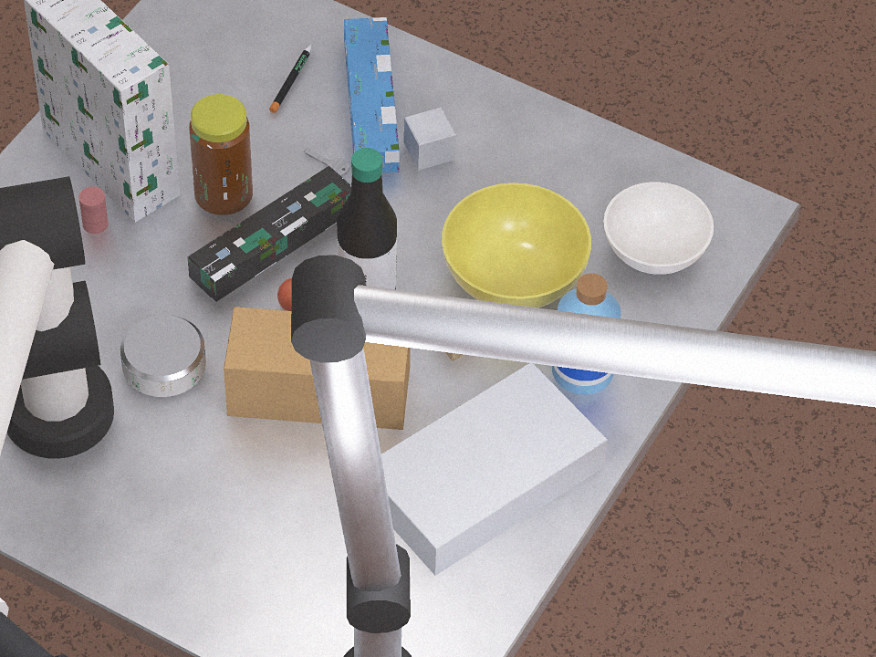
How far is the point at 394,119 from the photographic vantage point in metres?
2.839

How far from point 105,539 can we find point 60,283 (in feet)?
0.863

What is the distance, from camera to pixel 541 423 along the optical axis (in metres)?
2.581

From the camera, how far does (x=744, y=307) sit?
3.642 metres

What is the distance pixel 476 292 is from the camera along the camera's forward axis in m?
2.674

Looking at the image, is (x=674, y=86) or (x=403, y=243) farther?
(x=674, y=86)

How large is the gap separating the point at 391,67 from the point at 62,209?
0.586 metres

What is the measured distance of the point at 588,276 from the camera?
2.579 m

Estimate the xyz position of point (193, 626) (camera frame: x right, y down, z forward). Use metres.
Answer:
(-0.231, 0.282, 2.489)

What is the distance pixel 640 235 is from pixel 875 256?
1000 millimetres

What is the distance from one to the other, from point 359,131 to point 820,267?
3.511 feet

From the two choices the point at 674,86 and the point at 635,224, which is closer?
the point at 635,224

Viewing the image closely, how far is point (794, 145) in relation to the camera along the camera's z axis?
12.556ft

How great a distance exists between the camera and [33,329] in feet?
7.859

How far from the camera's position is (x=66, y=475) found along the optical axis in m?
2.590

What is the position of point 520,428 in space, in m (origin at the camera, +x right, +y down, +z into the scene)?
(0.081, 0.098, 2.577)

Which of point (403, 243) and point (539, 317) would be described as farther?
point (403, 243)
